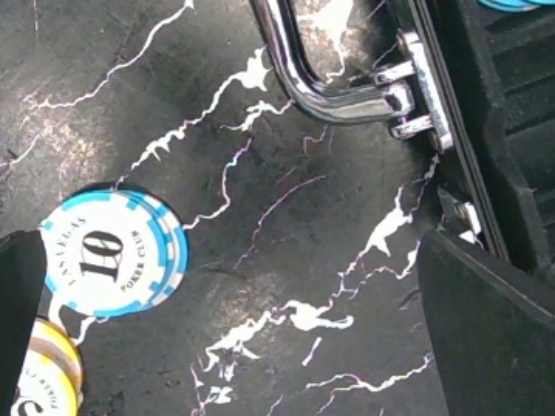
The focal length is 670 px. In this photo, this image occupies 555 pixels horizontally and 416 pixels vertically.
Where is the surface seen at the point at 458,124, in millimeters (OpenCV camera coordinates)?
(47, -22, 176)

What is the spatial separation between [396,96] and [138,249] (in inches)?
3.53

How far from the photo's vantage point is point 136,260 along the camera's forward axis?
20.6 cm

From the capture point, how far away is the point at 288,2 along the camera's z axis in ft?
0.638

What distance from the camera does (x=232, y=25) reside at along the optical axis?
0.200 meters

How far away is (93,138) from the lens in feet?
0.676

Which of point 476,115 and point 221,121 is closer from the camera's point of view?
point 476,115

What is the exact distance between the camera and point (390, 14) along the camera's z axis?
0.607ft

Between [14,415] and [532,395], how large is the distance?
0.574 ft

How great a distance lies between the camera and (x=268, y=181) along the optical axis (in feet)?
0.700

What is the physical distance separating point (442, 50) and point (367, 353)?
0.107 meters

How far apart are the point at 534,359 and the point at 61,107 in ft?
0.515

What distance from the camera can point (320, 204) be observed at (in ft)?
0.710

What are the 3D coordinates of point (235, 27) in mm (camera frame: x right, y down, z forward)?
(-13, -55, 201)

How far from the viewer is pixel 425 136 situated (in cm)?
21.2

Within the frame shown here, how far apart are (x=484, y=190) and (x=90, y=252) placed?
0.116 metres

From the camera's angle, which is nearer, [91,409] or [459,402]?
[459,402]

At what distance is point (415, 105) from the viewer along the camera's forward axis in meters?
0.178

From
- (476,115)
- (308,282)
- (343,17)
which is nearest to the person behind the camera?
(476,115)

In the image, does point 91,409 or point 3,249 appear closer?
point 3,249

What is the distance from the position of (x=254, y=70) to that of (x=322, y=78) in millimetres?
21

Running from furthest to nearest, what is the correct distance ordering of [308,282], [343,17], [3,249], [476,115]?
[308,282] → [343,17] → [476,115] → [3,249]

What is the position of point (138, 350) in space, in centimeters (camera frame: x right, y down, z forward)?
(-4.7, 4.7, 22.5)
